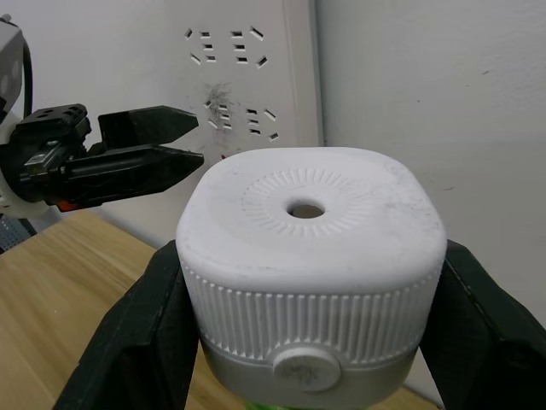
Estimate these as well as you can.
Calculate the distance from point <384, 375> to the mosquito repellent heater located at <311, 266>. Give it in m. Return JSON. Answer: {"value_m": 0.032}
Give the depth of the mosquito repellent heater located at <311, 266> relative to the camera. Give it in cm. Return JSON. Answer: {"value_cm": 5.9}
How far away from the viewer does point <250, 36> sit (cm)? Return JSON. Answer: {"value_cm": 19.4}
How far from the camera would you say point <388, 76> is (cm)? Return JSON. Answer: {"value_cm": 18.4}
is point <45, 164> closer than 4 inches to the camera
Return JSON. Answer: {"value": false}
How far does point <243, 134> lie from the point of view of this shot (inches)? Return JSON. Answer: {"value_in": 9.3}
